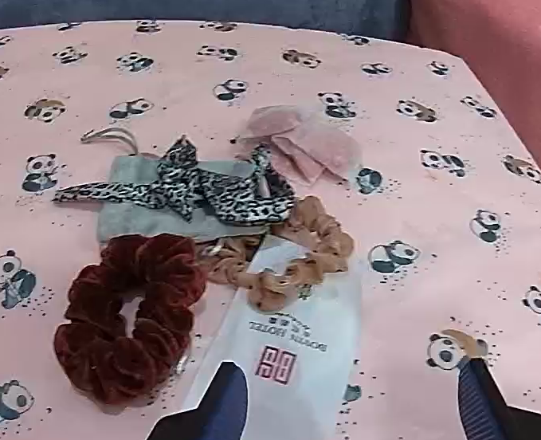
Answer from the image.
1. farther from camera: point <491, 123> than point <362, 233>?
Yes.
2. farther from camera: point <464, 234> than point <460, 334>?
Yes.
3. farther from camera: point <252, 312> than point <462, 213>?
No.
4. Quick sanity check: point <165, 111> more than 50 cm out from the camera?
No.
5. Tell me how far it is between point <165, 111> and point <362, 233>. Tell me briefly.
Estimated: 17.1 cm.
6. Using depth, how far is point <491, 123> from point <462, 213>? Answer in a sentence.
I'd say 14.0 cm.
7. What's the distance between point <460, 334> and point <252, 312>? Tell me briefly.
Roughly 11.3 cm in a straight line.
